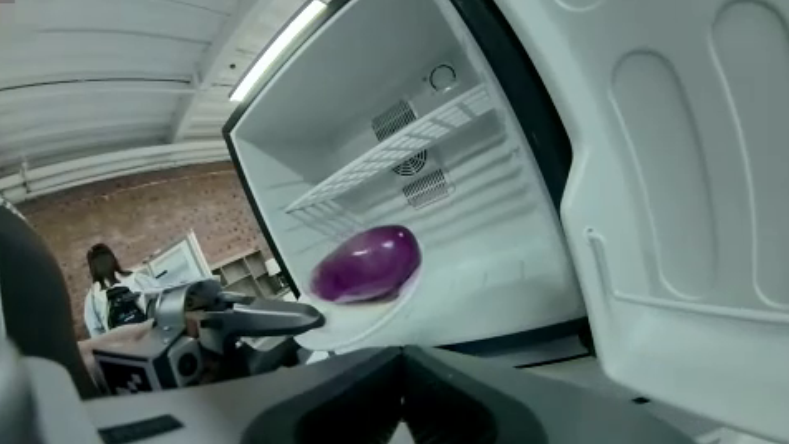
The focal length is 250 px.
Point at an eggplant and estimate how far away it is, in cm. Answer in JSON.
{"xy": [365, 262], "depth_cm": 18.1}
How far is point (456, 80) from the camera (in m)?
0.410
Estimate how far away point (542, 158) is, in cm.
17.1
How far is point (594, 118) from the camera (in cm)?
11.9
